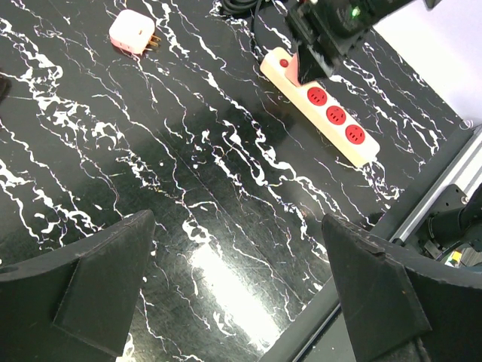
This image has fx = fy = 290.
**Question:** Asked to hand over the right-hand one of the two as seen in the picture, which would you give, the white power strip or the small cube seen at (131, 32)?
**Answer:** the white power strip

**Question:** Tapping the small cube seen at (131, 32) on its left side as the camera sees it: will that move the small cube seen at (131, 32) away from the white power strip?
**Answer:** no

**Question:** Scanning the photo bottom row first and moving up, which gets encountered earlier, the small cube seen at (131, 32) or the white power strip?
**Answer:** the white power strip

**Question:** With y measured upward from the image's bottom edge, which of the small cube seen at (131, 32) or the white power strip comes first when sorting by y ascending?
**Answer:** the white power strip

